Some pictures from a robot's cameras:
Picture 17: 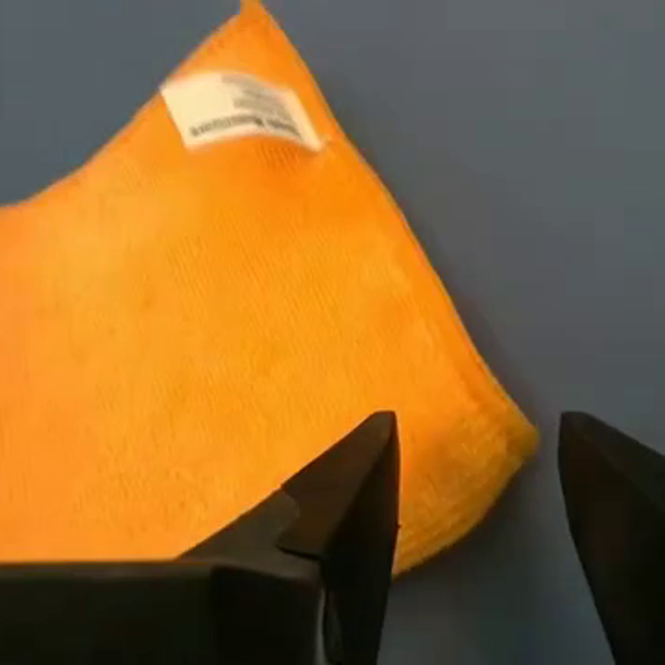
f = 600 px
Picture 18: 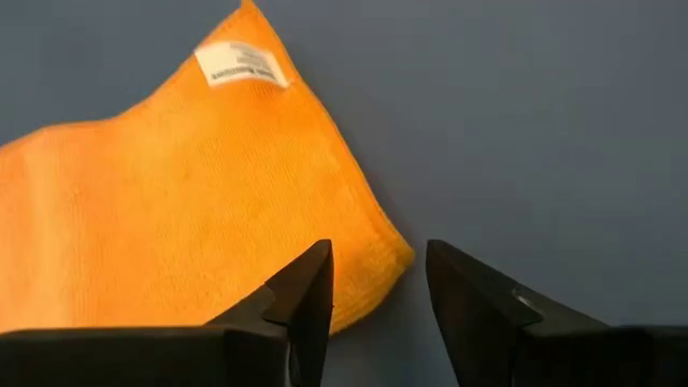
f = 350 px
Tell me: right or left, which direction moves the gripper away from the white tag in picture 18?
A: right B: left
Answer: A
